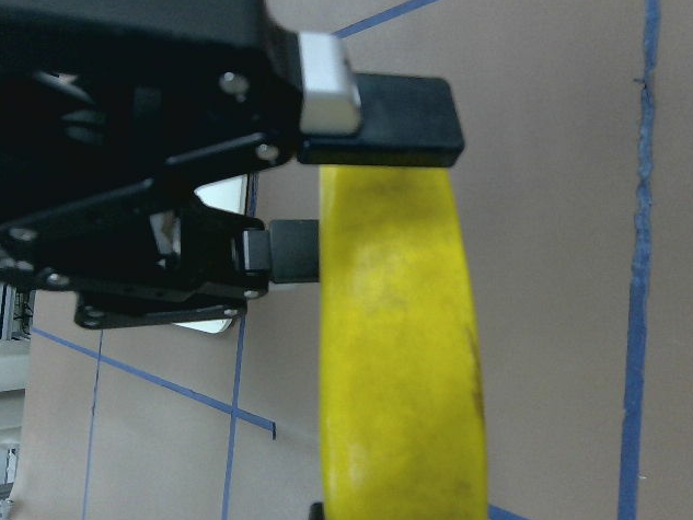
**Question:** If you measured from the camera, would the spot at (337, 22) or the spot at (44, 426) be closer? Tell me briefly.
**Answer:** Pretty sure it's the spot at (337, 22).

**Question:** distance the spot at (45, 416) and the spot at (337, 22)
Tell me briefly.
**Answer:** approx 947 mm

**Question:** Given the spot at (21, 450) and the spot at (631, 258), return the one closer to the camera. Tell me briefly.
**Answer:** The spot at (631, 258) is in front.

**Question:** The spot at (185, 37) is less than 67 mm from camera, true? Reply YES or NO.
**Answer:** NO.

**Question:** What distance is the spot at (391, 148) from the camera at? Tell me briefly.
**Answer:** 115 mm, roughly.

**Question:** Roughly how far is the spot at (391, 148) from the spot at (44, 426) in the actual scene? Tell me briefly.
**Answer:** It's about 1135 mm.

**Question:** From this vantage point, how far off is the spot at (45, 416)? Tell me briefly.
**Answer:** I'd estimate 1004 mm.

